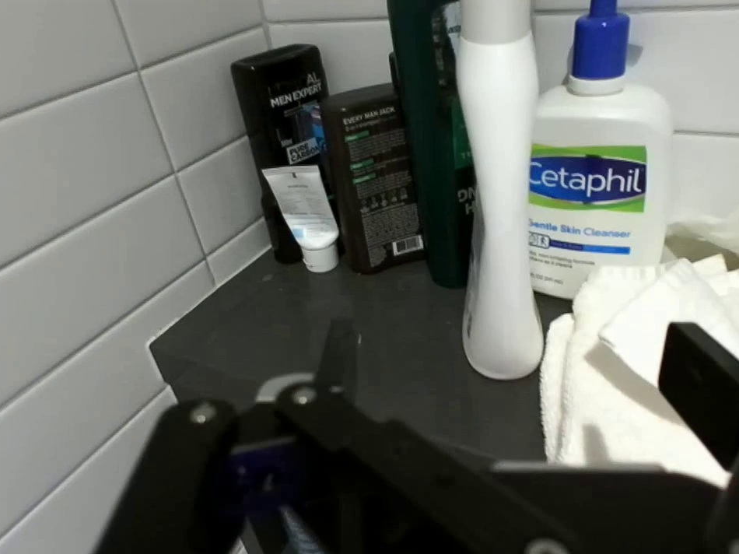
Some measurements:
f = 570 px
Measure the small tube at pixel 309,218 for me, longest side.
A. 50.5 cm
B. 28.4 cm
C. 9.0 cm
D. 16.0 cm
C
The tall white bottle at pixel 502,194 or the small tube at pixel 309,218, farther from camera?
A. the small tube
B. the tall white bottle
A
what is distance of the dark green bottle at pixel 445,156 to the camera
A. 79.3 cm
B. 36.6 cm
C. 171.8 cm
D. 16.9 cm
B
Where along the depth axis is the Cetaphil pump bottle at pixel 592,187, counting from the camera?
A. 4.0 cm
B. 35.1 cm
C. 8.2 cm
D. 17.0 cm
B
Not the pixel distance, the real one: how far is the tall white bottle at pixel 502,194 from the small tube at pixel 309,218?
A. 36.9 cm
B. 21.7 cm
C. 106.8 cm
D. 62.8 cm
B
